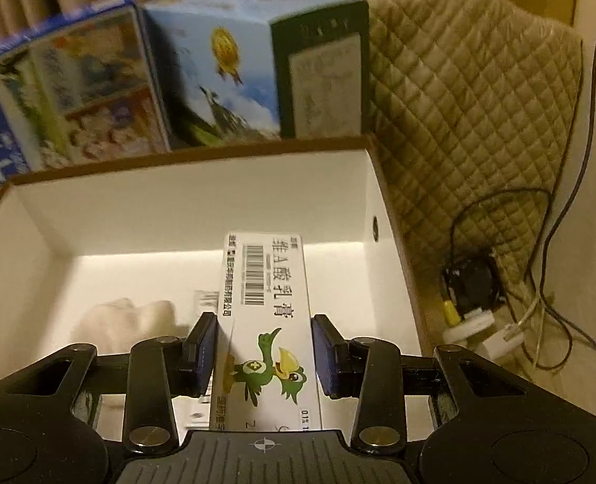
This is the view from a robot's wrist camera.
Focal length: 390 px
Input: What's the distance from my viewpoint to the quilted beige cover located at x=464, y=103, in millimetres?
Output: roughly 497 mm
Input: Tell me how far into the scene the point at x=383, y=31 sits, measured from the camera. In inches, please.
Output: roughly 17.1 in
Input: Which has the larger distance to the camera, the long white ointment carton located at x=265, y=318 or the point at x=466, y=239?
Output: the point at x=466, y=239
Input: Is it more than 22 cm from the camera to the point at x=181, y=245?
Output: yes
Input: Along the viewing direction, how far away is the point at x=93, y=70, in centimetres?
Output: roughly 36.9 cm
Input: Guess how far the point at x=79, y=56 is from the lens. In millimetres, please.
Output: roughly 351 mm
